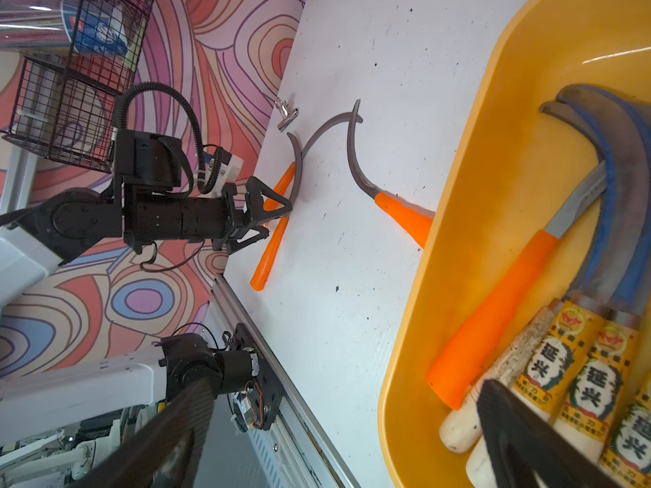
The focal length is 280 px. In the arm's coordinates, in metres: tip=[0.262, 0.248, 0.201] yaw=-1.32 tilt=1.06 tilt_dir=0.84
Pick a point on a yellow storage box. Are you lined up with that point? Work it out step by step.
Yellow storage box: pixel (611, 36)
Where the gripper would land, going straight down: (509, 371)
Gap right in the picture: about 0.106 m
Gap up in the picture: about 0.212 m
Picture right, in the arm's axes = (cos(yaw), sin(yaw)) = (cos(-1.32), sin(-1.32)) = (0.248, -0.969)
Picture up, in the arm's axes = (-sin(yaw), cos(yaw)) = (0.969, 0.248)
Move = gap right * picture right + gap up * picture up = 0.106 * (0.248, -0.969) + 0.212 * (0.969, 0.248) = (0.232, -0.050) m
Target = tip + move = (0.262, 0.248) + (0.232, -0.050) = (0.494, 0.198) m
Length of the move = sqrt(0.232^2 + (-0.050)^2) = 0.237 m
Lined up (within 0.02 m)? 0.237 >= 0.02, so no
